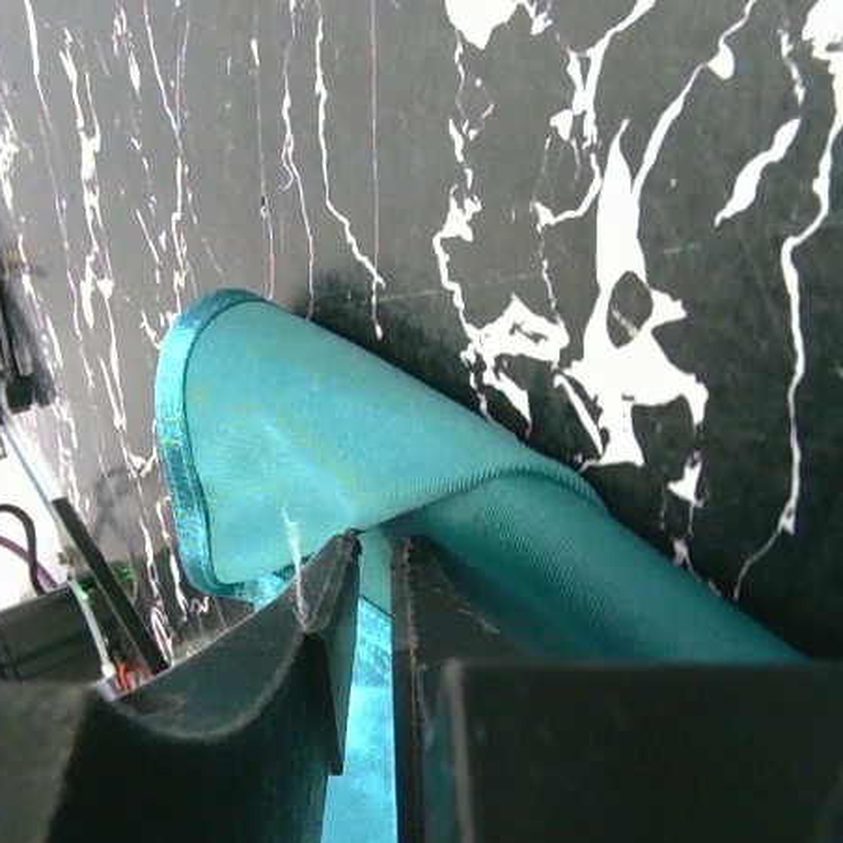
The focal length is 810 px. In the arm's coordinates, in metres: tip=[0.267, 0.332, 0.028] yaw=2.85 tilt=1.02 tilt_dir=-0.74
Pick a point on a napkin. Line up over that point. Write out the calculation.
Napkin: pixel (327, 431)
Spot straight below the gripper: (369, 551)
Gap right in the picture: about -0.006 m
Gap up in the picture: about 0.023 m
Picture right, in the arm's axes = (cos(yaw), sin(yaw)) = (cos(2.85), sin(2.85)) = (-0.958, 0.287)
Picture up, in the arm's axes = (-sin(yaw), cos(yaw)) = (-0.287, -0.958)
Move = gap right * picture right + gap up * picture up = -0.006 * (-0.958, 0.287) + 0.023 * (-0.287, -0.958) = (-0.001, -0.024) m
Target = tip + move = (0.267, 0.332) + (-0.001, -0.024) = (0.266, 0.308) m
Distance to move = sqrt((-0.001)^2 + (-0.024)^2) = 0.024 m
Lined up to begin with (within 0.02 m)? 0.024 >= 0.02, so no
